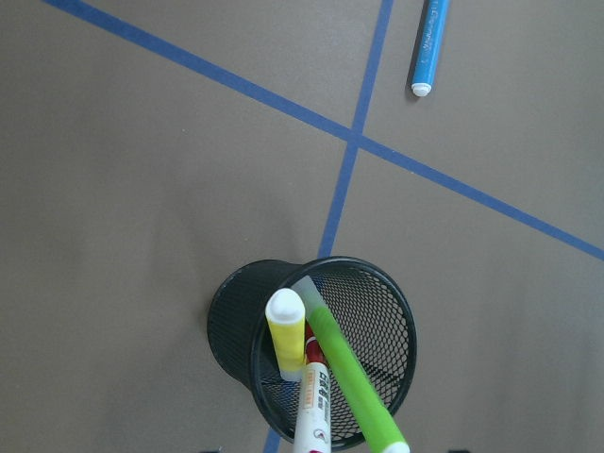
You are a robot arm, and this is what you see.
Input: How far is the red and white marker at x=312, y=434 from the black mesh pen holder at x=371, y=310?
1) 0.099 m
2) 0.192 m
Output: 1) 0.099 m
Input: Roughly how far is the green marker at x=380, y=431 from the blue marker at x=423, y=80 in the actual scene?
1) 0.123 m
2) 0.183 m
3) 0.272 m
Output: 3) 0.272 m
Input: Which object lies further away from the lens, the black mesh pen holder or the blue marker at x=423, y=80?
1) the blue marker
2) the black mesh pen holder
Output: 1) the blue marker
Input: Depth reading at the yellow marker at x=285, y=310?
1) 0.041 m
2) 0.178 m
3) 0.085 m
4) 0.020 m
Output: 2) 0.178 m
